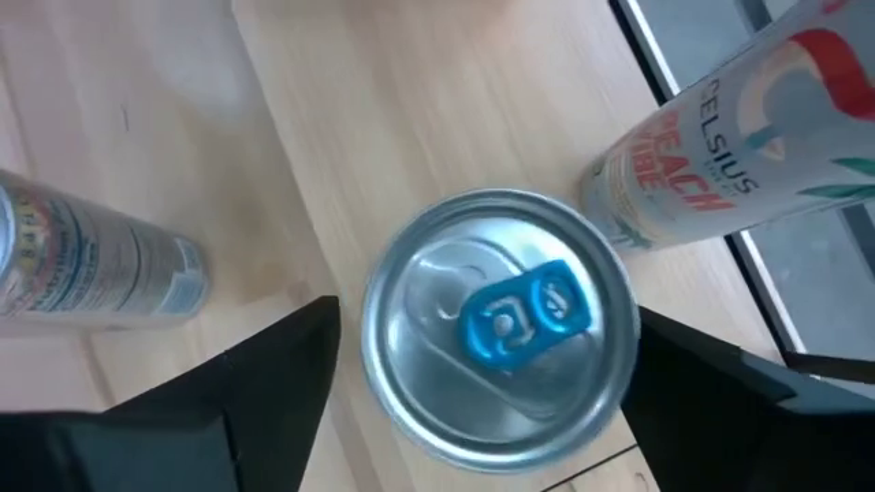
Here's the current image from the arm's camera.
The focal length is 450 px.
> my fingertips and the blue-tab can located at (499, 321): how far apart?
Options: 16 mm | 10 mm | 27 mm | 44 mm
27 mm
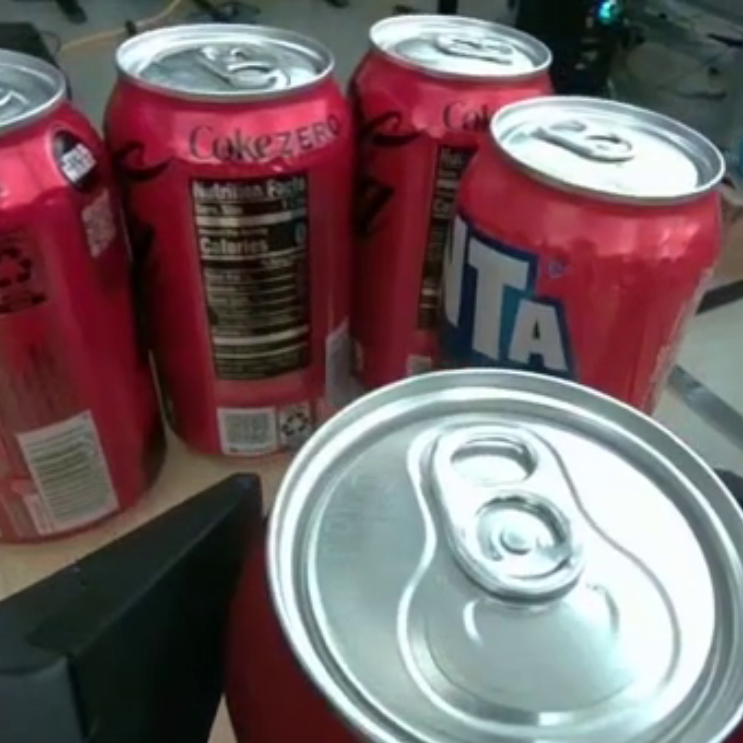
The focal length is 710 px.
> my fingertips and the Fanta can located at (591, 261): how far apart?
Options: 107 mm | 65 mm
65 mm
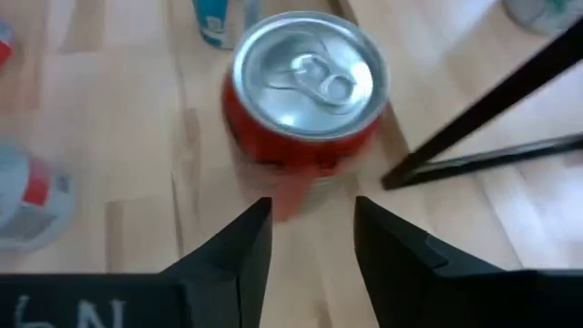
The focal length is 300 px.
> my fingertips and the thin black frame bar located at (485, 108): how far apart?
Options: 80 mm | 54 mm
80 mm
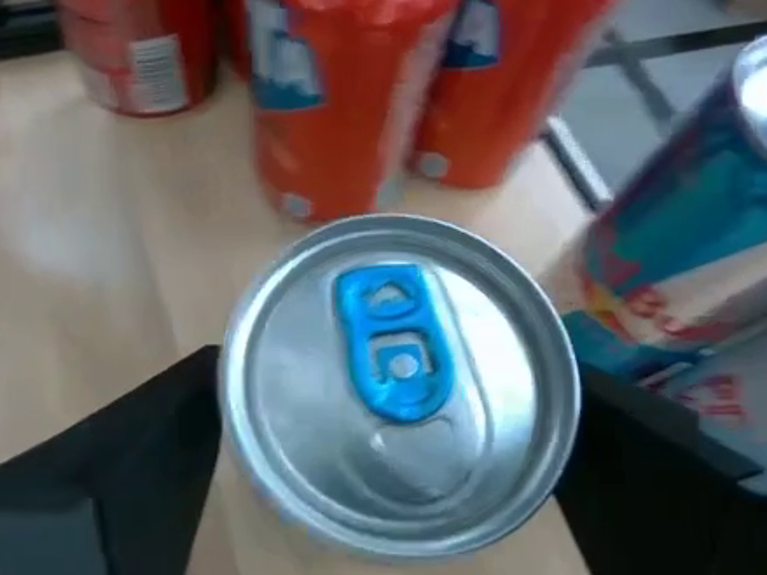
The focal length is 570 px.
> my fingertips and the blue-and-silver can located at (755, 229): how far apart?
Options: 53 mm | 33 mm | 20 mm | 85 mm
85 mm
